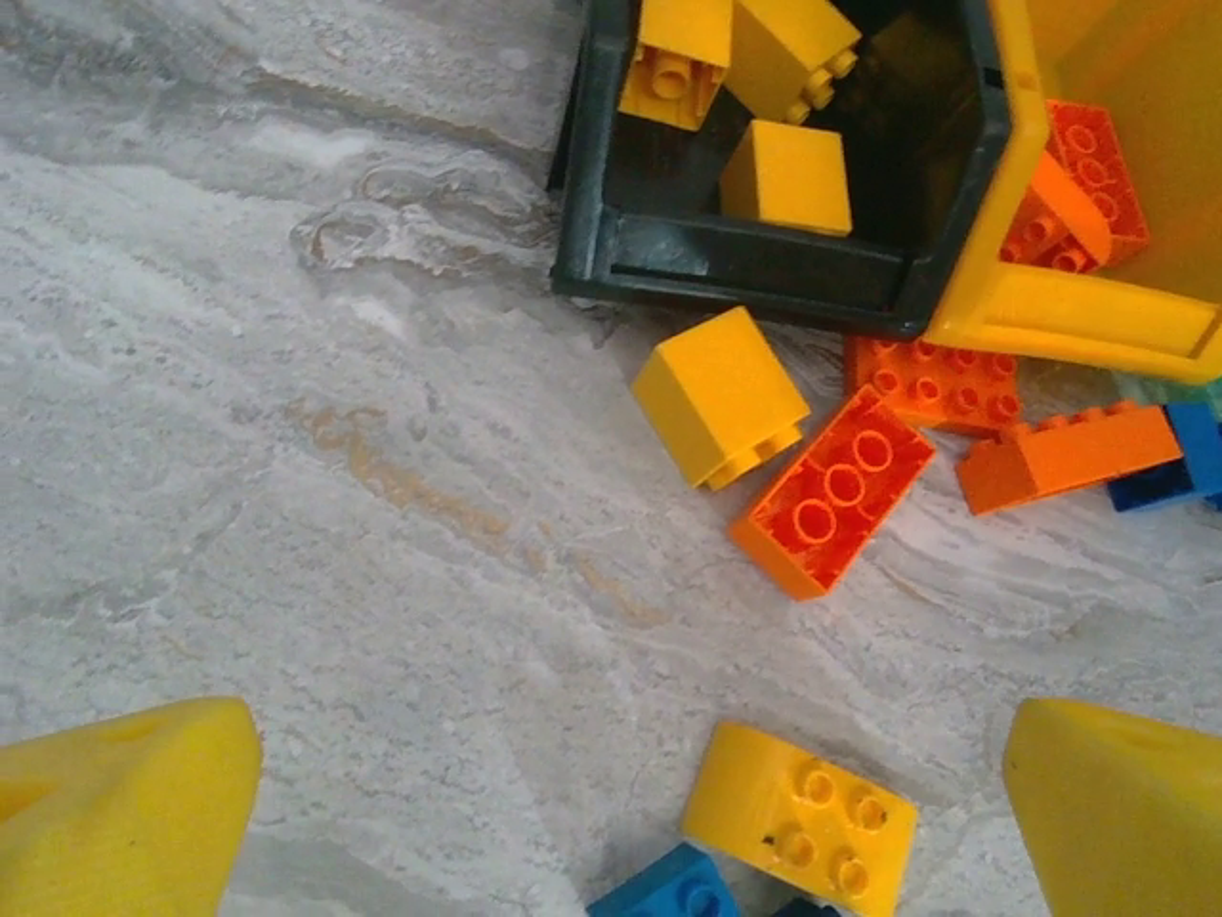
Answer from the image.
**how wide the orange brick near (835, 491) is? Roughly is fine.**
33 millimeters

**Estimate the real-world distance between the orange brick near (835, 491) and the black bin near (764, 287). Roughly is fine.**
66 millimeters

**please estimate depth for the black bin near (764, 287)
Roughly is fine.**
225 millimeters

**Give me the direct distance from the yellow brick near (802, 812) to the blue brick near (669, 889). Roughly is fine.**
40 millimeters

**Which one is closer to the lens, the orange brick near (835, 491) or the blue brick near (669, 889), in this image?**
The blue brick

